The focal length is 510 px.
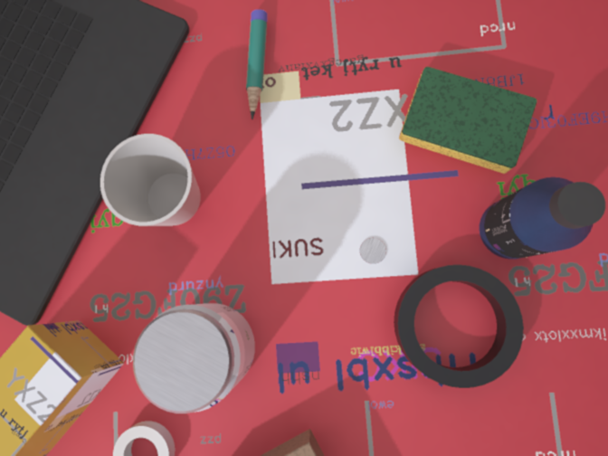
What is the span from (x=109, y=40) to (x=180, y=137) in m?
0.125

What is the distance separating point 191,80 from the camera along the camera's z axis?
1.670 ft

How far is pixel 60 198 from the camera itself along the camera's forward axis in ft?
1.589

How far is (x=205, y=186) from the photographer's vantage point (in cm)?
49.4

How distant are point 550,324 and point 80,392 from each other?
16.13 inches

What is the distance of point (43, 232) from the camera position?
48.0 centimetres

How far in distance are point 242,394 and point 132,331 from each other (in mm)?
120

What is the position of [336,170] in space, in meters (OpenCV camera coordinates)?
(0.030, -0.055, 0.492)

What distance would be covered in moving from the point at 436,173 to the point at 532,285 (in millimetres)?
131

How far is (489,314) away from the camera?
470mm

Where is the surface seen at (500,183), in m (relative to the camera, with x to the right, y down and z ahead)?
(0.181, -0.041, 0.486)

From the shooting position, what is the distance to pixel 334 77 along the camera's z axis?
50.5 centimetres

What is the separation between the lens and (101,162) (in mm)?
488

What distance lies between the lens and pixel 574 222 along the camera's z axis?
0.351m
